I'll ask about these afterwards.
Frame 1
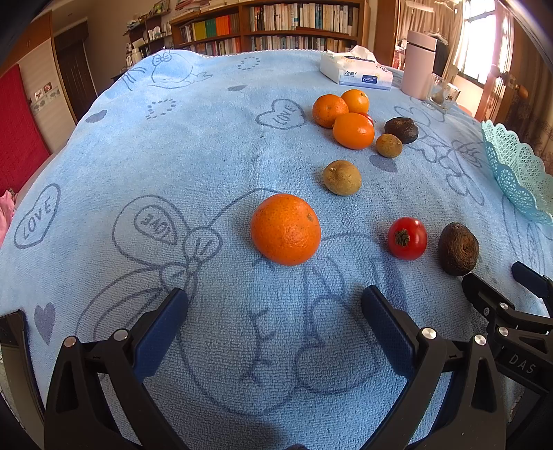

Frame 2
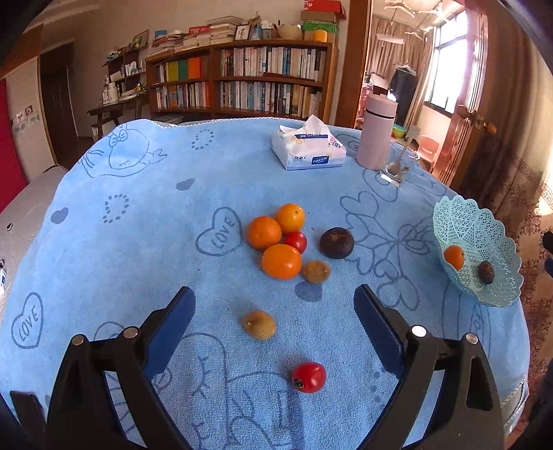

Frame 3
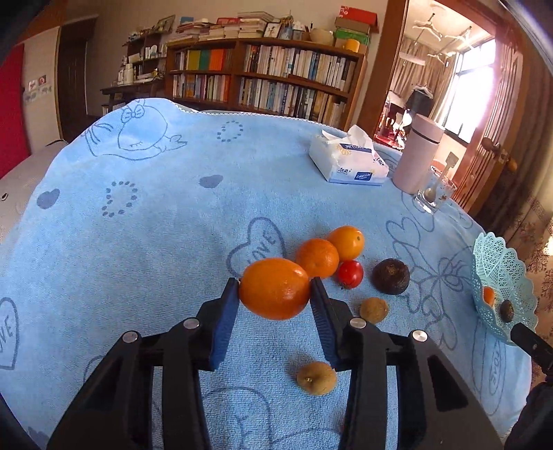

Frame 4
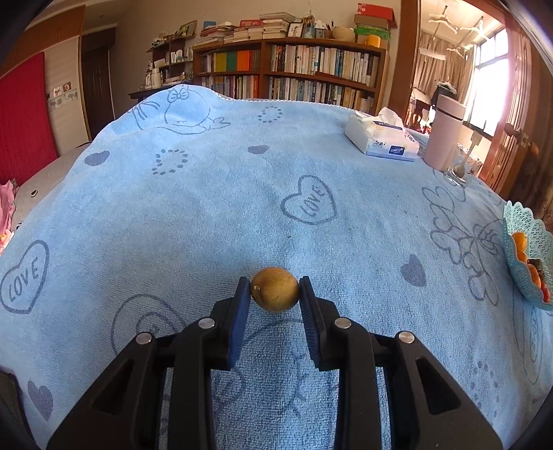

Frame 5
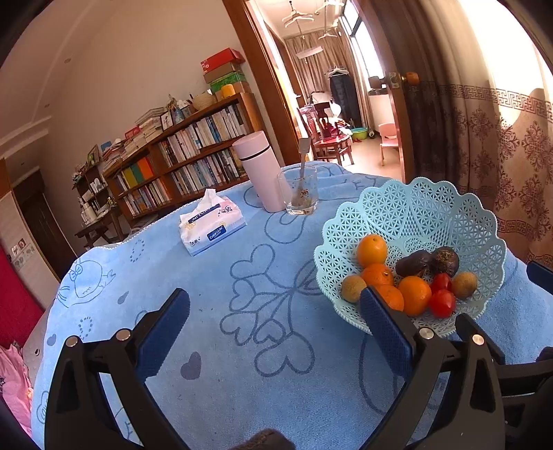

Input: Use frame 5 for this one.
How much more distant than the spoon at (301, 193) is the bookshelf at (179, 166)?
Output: The bookshelf at (179, 166) sits 102.2cm further back.
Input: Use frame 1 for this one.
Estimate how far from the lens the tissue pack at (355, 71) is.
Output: Its depth is about 28.1cm.
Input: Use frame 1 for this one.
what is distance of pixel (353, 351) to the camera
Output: The depth is 8.9cm.
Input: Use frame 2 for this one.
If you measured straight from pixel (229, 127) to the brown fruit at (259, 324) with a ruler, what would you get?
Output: Best guess: 43.3cm.
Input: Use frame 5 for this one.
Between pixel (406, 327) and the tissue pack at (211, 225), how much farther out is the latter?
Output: That's about 31.9cm.
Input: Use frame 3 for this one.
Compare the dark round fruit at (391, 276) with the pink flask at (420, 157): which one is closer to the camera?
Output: Should be the dark round fruit.
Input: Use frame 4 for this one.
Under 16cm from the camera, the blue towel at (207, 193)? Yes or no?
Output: No
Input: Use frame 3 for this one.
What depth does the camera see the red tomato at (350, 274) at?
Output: Roughly 18.7cm from the viewpoint.
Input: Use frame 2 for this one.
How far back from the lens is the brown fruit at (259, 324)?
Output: Maybe 16.7cm.
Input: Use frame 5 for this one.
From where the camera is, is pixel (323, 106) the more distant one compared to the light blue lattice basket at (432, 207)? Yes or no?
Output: Yes
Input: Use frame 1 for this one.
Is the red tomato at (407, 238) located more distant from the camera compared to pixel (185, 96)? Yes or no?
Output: No
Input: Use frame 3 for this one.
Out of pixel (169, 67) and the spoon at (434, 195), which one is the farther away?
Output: It would be pixel (169, 67).
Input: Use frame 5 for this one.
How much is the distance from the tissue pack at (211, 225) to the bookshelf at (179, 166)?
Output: approx 123.1cm
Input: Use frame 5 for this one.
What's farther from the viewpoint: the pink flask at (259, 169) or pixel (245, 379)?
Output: I'd go with the pink flask at (259, 169).
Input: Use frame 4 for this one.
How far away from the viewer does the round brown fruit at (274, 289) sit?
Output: The round brown fruit at (274, 289) sits about 10.9cm away.
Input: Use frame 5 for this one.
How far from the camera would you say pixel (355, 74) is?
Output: 325.5cm or so.
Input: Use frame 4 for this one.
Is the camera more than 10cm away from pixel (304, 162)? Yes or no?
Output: Yes
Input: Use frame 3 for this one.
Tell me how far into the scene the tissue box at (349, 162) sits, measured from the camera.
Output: Its depth is about 30.9cm.
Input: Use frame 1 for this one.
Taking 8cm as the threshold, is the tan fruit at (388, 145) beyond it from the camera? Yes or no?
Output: Yes
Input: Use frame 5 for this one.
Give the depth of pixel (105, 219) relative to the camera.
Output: It's 162.2cm away.
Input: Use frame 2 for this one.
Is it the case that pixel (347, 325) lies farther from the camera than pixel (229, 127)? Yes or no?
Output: No
